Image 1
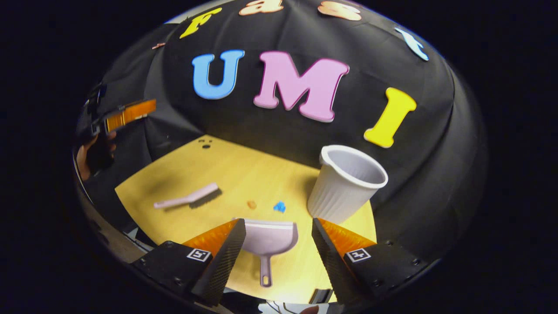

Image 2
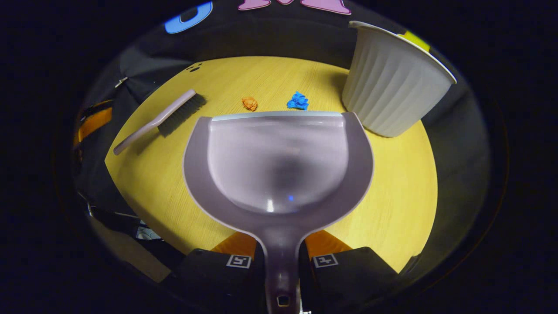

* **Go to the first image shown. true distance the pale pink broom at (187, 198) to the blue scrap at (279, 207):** 33.1 centimetres
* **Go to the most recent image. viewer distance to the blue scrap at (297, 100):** 26.2 centimetres
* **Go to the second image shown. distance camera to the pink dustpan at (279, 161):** 17.4 centimetres
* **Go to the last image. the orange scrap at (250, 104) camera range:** 26.3 centimetres
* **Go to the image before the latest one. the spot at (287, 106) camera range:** 56.8 centimetres
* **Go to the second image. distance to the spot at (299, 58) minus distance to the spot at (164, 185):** 19.2 centimetres
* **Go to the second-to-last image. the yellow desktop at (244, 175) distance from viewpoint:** 62.4 centimetres
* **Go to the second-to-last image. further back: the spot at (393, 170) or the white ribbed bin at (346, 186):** the spot at (393, 170)
